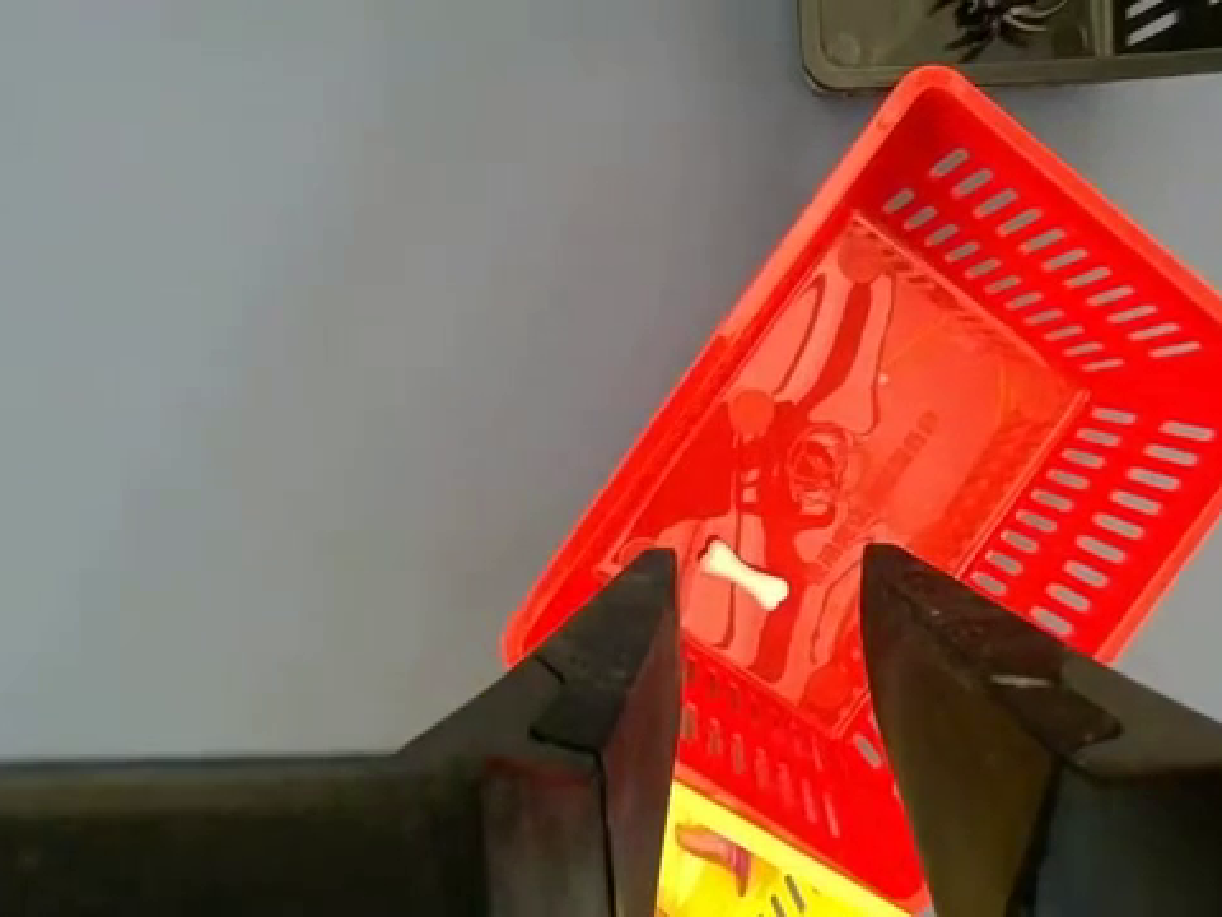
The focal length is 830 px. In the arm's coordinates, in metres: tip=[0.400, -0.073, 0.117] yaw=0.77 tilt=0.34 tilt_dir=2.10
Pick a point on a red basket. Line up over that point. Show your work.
Red basket: at (945, 406)
Spot straight below the gripper: (688, 514)
Gap right in the picture: about 0.072 m
Gap up in the picture: about 0.031 m
Picture right, in the arm's axes = (cos(yaw), sin(yaw)) = (cos(0.77), sin(0.77)) = (0.718, 0.696)
Picture up, in the arm's axes = (-sin(yaw), cos(yaw)) = (-0.696, 0.718)
Move = gap right * picture right + gap up * picture up = 0.072 * (0.718, 0.696) + 0.031 * (-0.696, 0.718) = (0.030, 0.072) m
Target = tip + move = (0.400, -0.073) + (0.030, 0.072) = (0.430, -0.001) m
Length of the move = sqrt(0.030^2 + 0.072^2) = 0.078 m
Lined up to begin with (within 0.02 m)? 0.078 >= 0.02, so no
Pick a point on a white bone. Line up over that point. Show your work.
White bone: at (749, 584)
Spot straight below the gripper: (688, 514)
Gap right in the picture: about 0.017 m
Gap up in the picture: about -0.019 m
Picture right, in the arm's axes = (cos(yaw), sin(yaw)) = (cos(0.77), sin(0.77)) = (0.718, 0.696)
Picture up, in the arm's axes = (-sin(yaw), cos(yaw)) = (-0.696, 0.718)
Move = gap right * picture right + gap up * picture up = 0.017 * (0.718, 0.696) + (-0.019) * (-0.696, 0.718) = (0.025, -0.002) m
Target = tip + move = (0.400, -0.073) + (0.025, -0.002) = (0.425, -0.075) m
Length of the move = sqrt(0.025^2 + (-0.002)^2) = 0.025 m
Lined up to begin with (within 0.02 m)? 0.025 >= 0.02, so no
